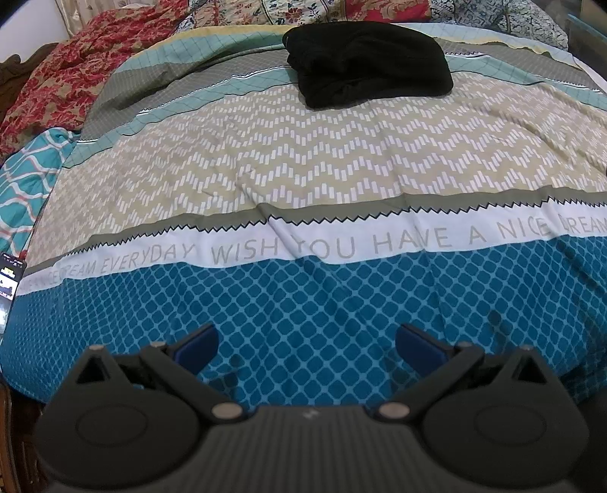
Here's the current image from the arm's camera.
What is the distance between the camera and the black pants at 366,62 in millimeters?

Looks like 284 mm.

What's the distance to point 70,243 from the camera position in millimeters?

Around 294 mm.

How far into the scene is the patterned bedspread at 303,170, counting from the camera in millimeters?

Close to 264 mm.

Is point 516,371 at a shallower depth than point 353,350?

Yes.

How far is point 392,267 from where the picture was taken in millimeters?

Somewhere near 193 mm.

Work out how far point 461,110 is from the camera's viewpoint. In millimeters, please.

Close to 273 mm.

